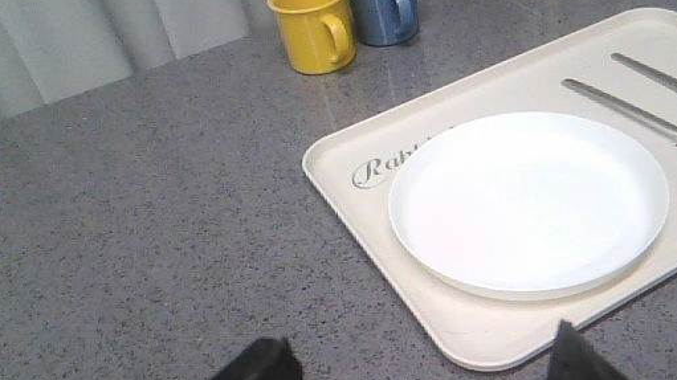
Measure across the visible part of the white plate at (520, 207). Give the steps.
Actual size ≈ 18.1 cm
Edge pixels: (388, 206), (667, 206)
Size in the image = 667 − 388 = 279 px
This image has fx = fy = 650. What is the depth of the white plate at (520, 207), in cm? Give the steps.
Distance from the camera = focal length × actual size / size in the image = 650 × 18.1 / 279 = 42.2 cm
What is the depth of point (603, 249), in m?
0.405
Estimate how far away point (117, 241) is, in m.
0.479
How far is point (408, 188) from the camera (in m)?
0.462
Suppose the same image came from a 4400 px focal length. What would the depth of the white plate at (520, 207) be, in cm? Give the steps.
Distance from the camera = focal length × actual size / size in the image = 4400 × 18.1 / 279 = 285.4 cm
